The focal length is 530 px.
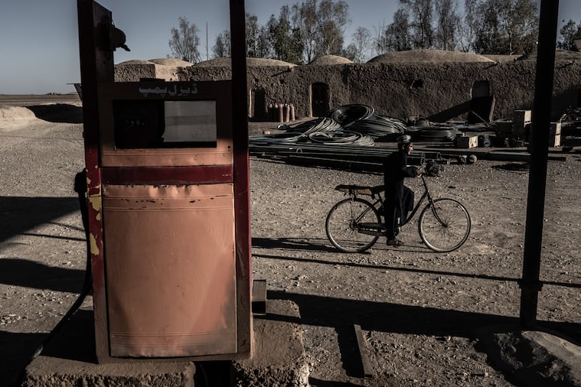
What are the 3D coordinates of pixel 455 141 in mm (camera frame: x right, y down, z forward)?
(5354, -1674, 17293)

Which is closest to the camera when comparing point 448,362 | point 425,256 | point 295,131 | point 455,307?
point 448,362

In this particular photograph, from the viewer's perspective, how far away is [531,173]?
4171 millimetres

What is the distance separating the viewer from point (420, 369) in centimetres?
384

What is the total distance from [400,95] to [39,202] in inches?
793

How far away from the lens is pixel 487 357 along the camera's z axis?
400 cm

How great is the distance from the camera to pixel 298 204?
30.4 feet

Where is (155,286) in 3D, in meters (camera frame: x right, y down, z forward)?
(-0.74, 0.51, 2.94)

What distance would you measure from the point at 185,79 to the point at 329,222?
2210 cm

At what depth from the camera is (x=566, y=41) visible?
62.1 m

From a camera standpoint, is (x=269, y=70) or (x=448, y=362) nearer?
(x=448, y=362)

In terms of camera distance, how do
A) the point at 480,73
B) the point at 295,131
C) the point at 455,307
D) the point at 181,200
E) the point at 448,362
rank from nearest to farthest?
the point at 181,200 < the point at 448,362 < the point at 455,307 < the point at 295,131 < the point at 480,73

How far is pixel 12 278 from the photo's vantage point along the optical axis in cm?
568

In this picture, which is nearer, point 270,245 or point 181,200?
point 181,200

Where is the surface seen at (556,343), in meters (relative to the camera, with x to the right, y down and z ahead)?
(1.98, 1.11, 3.98)

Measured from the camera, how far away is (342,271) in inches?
233

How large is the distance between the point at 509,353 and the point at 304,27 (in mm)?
59880

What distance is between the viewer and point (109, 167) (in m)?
2.84

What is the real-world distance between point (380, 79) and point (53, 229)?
69.4ft

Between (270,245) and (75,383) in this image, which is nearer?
(75,383)

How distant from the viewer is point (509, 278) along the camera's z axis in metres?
5.63

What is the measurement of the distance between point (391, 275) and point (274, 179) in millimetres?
6578

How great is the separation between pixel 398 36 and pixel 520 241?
5758cm
